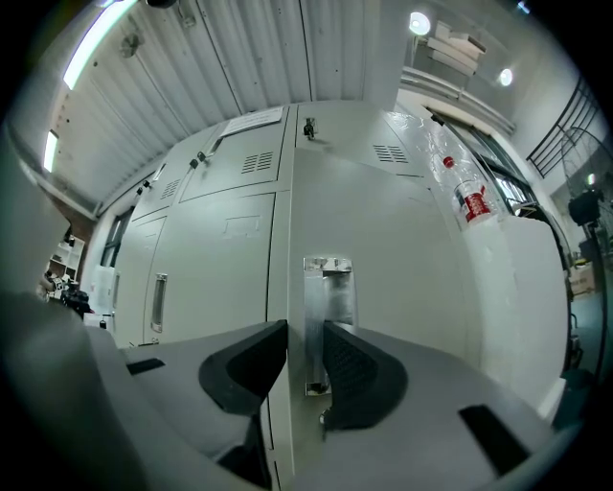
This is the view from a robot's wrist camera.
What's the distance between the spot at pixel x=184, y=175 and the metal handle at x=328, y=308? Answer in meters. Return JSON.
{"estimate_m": 0.505}
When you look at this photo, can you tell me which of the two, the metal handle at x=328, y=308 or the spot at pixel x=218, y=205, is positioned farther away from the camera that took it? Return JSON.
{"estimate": "spot at pixel x=218, y=205"}
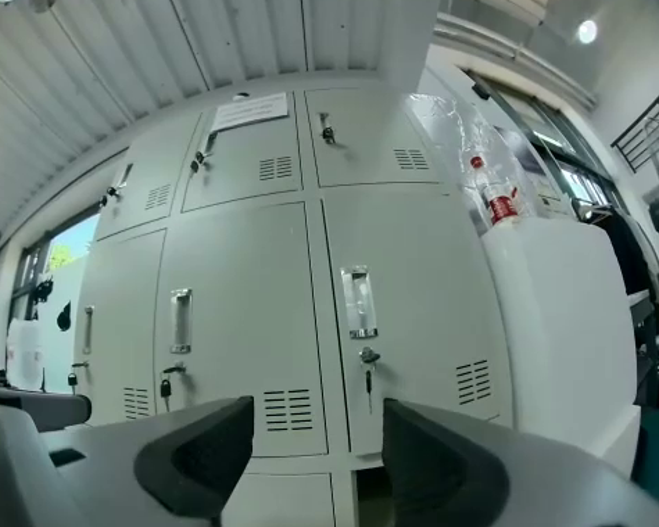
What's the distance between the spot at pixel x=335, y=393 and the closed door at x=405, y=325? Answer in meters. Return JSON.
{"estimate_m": 0.148}
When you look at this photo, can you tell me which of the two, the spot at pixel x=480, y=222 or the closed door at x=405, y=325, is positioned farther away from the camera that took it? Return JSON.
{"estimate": "spot at pixel x=480, y=222"}
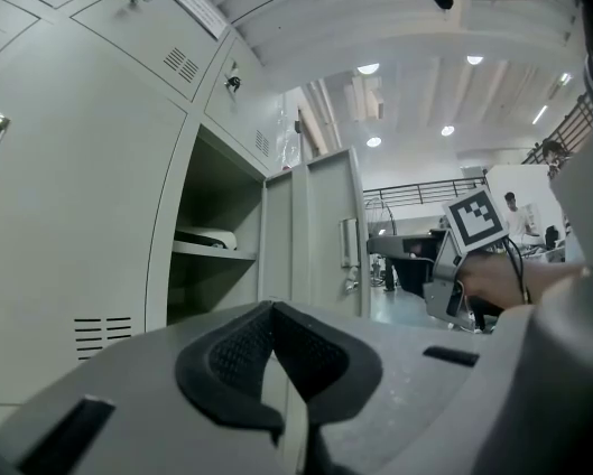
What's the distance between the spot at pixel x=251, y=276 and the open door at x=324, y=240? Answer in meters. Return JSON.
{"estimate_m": 0.241}
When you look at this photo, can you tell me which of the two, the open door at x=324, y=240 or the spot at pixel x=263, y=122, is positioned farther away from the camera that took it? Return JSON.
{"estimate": "spot at pixel x=263, y=122"}
